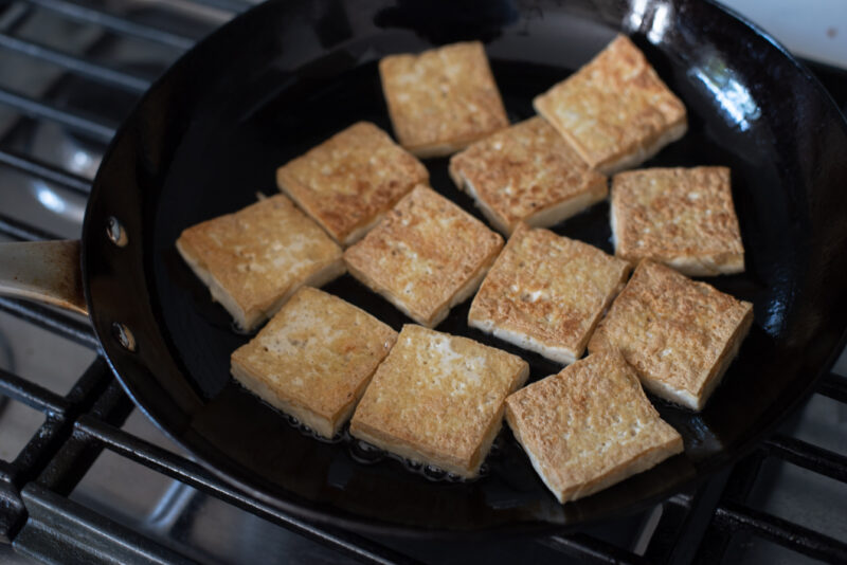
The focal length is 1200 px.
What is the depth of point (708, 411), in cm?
40.3
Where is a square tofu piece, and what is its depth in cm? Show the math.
Location: (589, 426)
Opposite edges: (506, 420), (678, 433)
Size in pixels = √((678 - 506)² + (433 - 420)²) = 172 px
Physical size ≈ 5.6 cm
Depth = focal length · physical size / size in pixels = 1200 · 5.6 / 172 = 39.1 cm
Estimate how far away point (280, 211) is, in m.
0.454
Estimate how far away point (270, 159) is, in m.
0.479
